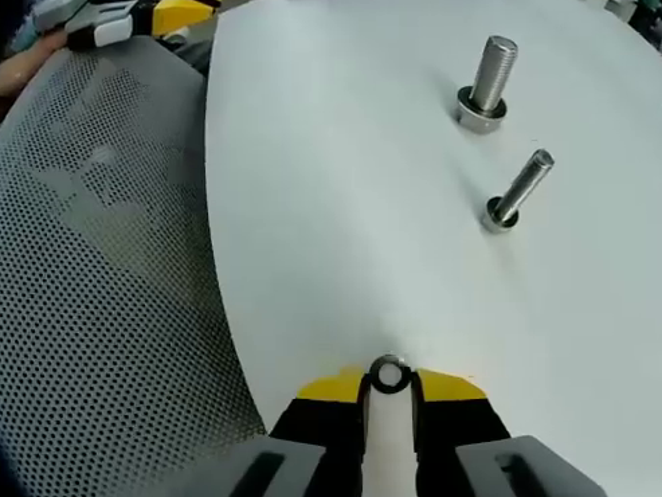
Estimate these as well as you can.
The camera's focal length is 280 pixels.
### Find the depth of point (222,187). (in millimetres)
Roughly 178 millimetres.

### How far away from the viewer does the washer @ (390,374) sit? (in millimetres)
Roughly 120 millimetres.

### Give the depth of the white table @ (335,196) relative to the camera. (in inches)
Roughly 6.3 inches.

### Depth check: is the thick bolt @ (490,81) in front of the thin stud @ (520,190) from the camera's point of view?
No.

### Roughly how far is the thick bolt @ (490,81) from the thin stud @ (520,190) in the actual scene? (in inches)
Roughly 3.1 inches.

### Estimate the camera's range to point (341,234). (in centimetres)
Roughly 15.1 centimetres.

